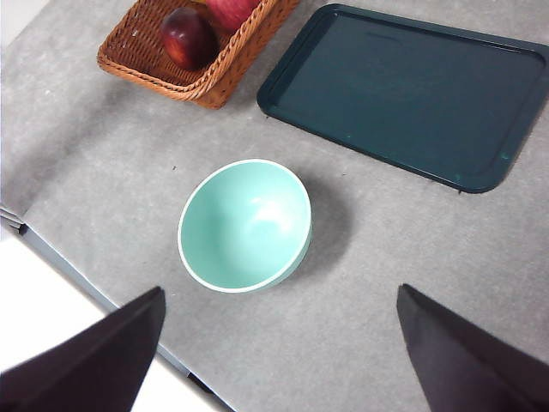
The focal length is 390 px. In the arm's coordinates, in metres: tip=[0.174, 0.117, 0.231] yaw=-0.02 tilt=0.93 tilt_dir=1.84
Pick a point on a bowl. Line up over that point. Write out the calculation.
Bowl: at (244, 231)
Going straight down, the gripper lands at: (374, 370)
Gap right in the image ≈ -0.111 m
Gap up in the image ≈ 0.127 m
Image right, in the arm's axes = (cos(yaw), sin(yaw)) = (cos(-0.02), sin(-0.02)) = (1.000, -0.020)
Image up, in the arm's axes = (-sin(yaw), cos(yaw)) = (0.020, 1.000)
Move = gap right · image right + gap up · image up = -0.111 · (1.000, -0.020) + 0.127 · (0.020, 1.000) = (-0.108, 0.129) m
Goal = tip + move = (0.174, 0.117) + (-0.108, 0.129) = (0.066, 0.246) m
Length of the move = √((-0.108)² + 0.129²) = 0.168 m
Lined up to begin with (within 0.02 m)? 0.168 ≥ 0.02, so no
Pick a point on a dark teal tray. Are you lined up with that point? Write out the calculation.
Dark teal tray: at (441, 102)
Going straight down, the gripper lands at: (374, 370)
Gap right in the image ≈ 0.088 m
Gap up in the image ≈ 0.231 m
Image right, in the arm's axes = (cos(yaw), sin(yaw)) = (cos(-0.02), sin(-0.02)) = (1.000, -0.020)
Image up, in the arm's axes = (-sin(yaw), cos(yaw)) = (0.020, 1.000)
Move = gap right · image right + gap up · image up = 0.088 · (1.000, -0.020) + 0.231 · (0.020, 1.000) = (0.093, 0.229) m
Goal = tip + move = (0.174, 0.117) + (0.093, 0.229) = (0.267, 0.346) m
Length of the move = √(0.093² + 0.229²) = 0.247 m
Lined up (within 0.02 m)? 0.247 ≥ 0.02, so no
